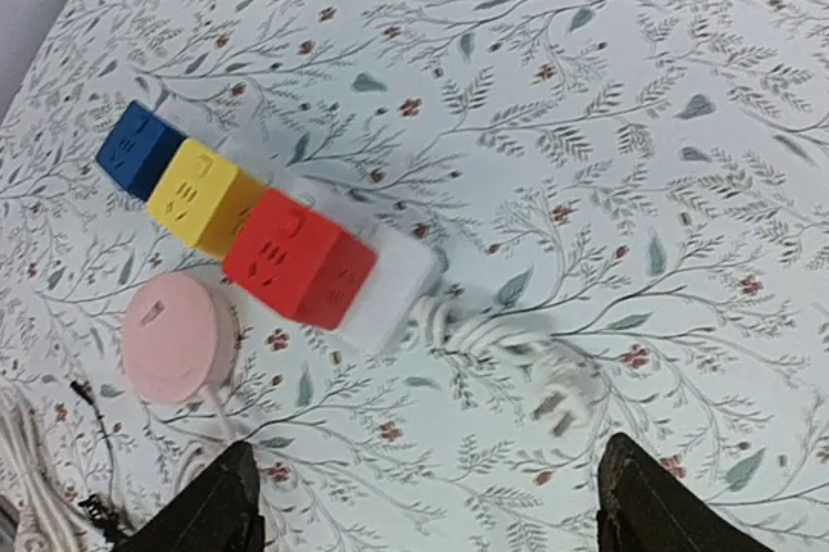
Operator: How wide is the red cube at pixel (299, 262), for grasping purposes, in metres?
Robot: approx. 0.078 metres
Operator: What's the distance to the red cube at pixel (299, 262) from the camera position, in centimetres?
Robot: approx. 27.4 centimetres
